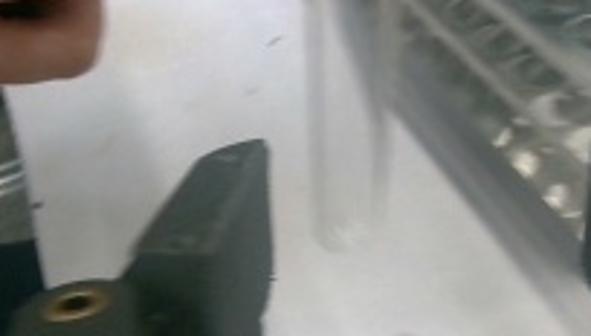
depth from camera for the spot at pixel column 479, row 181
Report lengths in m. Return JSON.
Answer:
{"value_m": 0.248}
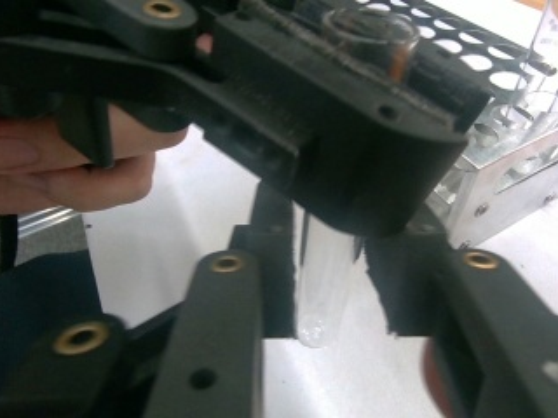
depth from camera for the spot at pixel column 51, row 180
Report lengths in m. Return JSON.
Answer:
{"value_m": 0.134}
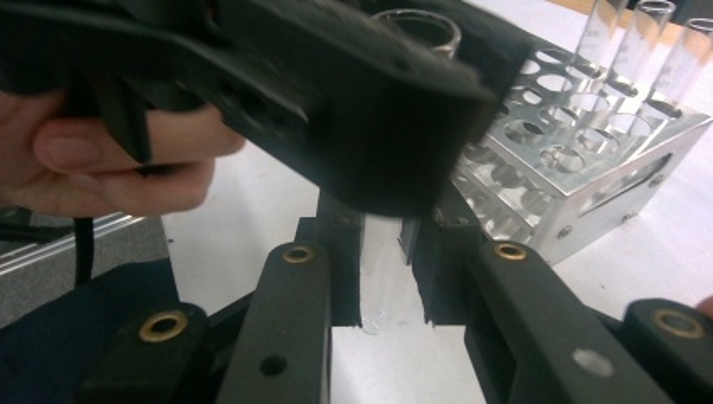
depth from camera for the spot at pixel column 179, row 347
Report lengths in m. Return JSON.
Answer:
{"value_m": 0.063}
